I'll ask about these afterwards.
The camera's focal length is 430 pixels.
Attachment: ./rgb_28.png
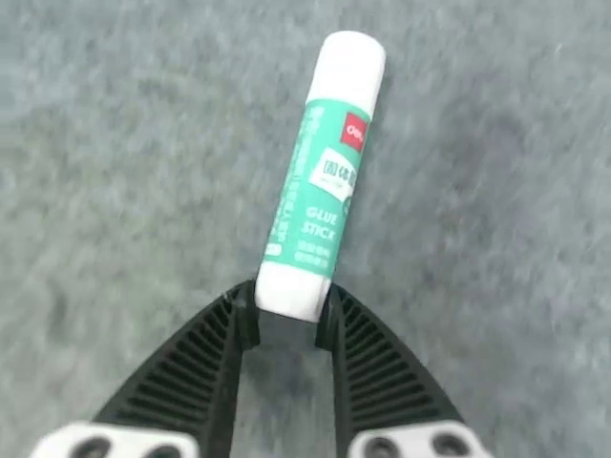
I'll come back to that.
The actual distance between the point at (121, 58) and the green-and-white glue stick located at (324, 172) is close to 74 millimeters.
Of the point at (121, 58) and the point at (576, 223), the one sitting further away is the point at (576, 223).
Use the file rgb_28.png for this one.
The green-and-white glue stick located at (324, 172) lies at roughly 132 millimeters from the camera.
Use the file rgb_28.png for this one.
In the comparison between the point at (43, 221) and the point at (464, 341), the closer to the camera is the point at (43, 221).
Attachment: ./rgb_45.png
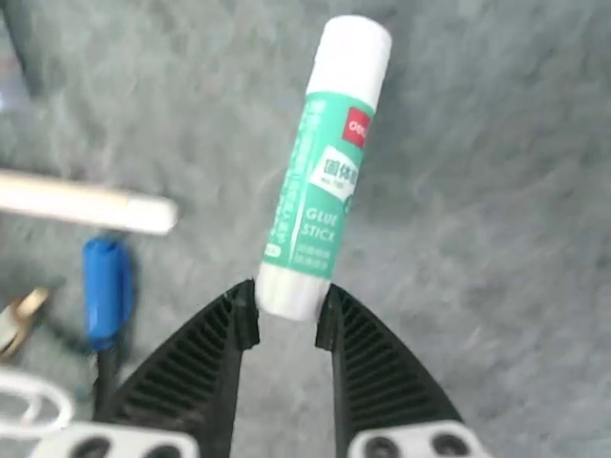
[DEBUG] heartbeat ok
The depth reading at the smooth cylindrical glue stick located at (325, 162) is 115 millimeters.
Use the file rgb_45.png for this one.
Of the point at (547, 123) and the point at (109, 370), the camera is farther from the point at (109, 370).
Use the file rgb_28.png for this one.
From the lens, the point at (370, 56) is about 141 millimeters away.
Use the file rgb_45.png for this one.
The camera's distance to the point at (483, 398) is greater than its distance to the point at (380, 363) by 94 millimeters.
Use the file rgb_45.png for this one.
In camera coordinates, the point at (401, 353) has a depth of 102 millimeters.
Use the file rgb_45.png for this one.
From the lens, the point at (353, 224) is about 159 millimeters away.
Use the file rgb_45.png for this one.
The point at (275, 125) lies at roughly 145 millimeters from the camera.
